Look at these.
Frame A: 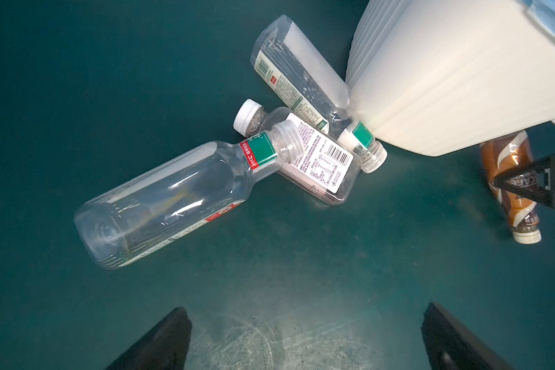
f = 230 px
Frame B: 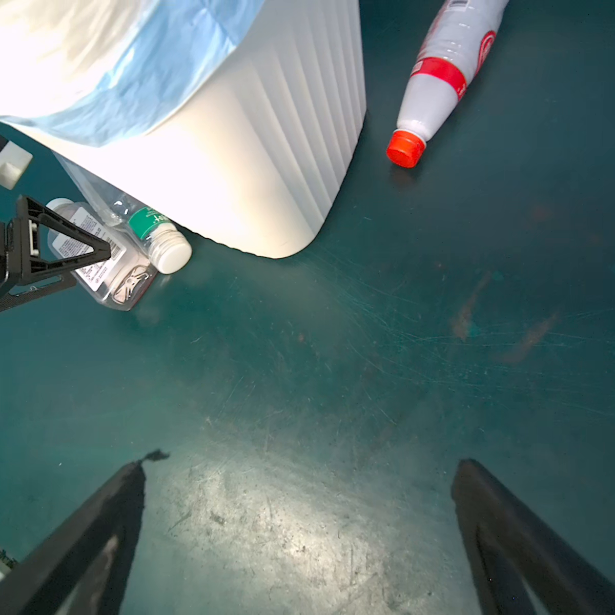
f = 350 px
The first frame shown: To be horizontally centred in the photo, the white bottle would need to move right.
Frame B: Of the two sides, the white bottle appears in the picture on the right.
